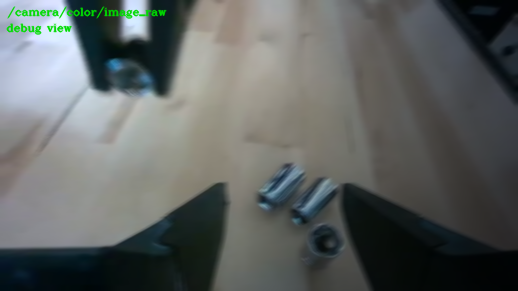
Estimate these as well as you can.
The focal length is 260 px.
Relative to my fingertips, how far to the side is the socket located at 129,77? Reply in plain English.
That's 0.064 m left.
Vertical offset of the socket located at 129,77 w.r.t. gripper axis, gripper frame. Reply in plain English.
Offset is 0.046 m up.
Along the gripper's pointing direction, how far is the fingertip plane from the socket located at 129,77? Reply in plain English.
Still 0.012 m.
